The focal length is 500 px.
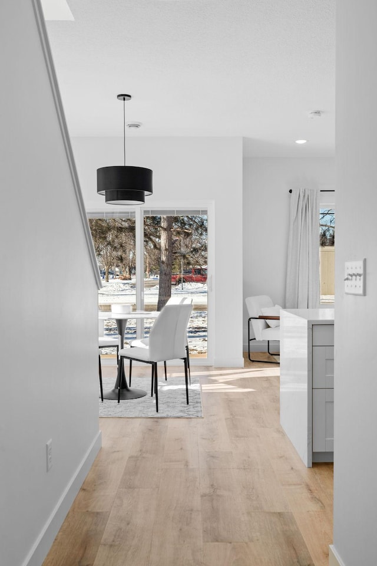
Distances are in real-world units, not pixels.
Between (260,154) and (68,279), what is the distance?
495 centimetres

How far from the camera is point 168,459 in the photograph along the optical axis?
298cm

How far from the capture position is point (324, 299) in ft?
22.9

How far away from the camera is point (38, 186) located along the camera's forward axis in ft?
6.37

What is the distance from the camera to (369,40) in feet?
5.00

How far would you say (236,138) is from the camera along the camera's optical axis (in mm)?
5887

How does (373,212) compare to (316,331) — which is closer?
(373,212)

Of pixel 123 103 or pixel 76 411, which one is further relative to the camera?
pixel 123 103

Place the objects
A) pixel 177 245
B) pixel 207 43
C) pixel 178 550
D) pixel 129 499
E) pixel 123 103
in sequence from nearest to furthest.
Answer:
1. pixel 178 550
2. pixel 129 499
3. pixel 207 43
4. pixel 123 103
5. pixel 177 245

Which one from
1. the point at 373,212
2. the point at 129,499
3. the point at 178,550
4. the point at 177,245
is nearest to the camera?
the point at 373,212

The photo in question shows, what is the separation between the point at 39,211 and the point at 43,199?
76 millimetres

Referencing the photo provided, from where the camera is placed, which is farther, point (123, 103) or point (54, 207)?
point (123, 103)

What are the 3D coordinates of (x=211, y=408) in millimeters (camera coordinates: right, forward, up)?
(189, 4129, -1046)

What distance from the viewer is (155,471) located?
9.20 feet

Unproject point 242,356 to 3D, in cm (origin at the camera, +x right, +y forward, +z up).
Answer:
(69, 630, -94)

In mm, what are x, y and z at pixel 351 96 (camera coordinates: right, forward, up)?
(557, 1699, 636)

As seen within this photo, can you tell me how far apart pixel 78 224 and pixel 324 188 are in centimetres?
508

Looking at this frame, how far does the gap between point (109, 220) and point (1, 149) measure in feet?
15.1

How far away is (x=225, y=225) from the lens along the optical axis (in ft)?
19.4

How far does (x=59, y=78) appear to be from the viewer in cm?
418

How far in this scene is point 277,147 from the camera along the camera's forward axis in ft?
20.9

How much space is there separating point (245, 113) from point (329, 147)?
184 cm

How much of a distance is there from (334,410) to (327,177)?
5596 millimetres
